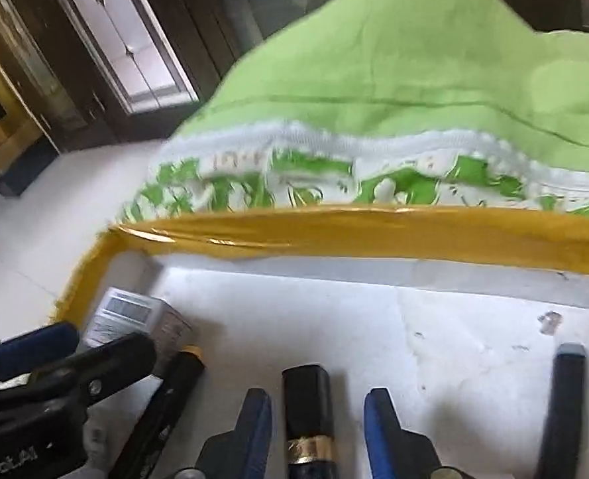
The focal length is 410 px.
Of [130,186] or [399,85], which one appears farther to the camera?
[130,186]

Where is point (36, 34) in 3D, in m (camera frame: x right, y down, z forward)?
(-1.285, -1.067, 1.542)

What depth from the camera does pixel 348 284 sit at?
0.632 feet

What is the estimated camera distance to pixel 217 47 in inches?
47.21

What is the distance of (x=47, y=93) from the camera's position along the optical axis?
6.283ft

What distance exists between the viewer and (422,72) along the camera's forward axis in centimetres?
21.7

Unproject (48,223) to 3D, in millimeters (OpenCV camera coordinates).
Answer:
(-1155, -111, 1662)

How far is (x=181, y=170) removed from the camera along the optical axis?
0.252 meters

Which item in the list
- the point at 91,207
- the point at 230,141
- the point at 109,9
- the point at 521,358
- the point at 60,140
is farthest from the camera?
the point at 60,140

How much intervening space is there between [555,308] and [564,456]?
0.064 meters

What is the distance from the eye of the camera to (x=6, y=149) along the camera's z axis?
6.952 ft

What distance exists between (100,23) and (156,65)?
1.080 ft

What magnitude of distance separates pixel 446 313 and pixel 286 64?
17.0cm

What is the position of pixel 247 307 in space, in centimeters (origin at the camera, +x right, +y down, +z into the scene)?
(-2.5, 3.5, 20.8)

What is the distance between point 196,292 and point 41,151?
2.667m

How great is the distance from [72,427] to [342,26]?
252mm

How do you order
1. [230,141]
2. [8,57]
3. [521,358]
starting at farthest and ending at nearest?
[8,57], [230,141], [521,358]

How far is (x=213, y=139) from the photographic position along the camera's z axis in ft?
0.789

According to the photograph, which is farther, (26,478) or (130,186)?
(130,186)

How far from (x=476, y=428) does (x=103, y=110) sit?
6.799ft

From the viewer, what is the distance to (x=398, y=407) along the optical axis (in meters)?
0.149

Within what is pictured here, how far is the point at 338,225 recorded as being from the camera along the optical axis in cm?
16.9

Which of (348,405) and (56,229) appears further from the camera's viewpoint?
(56,229)
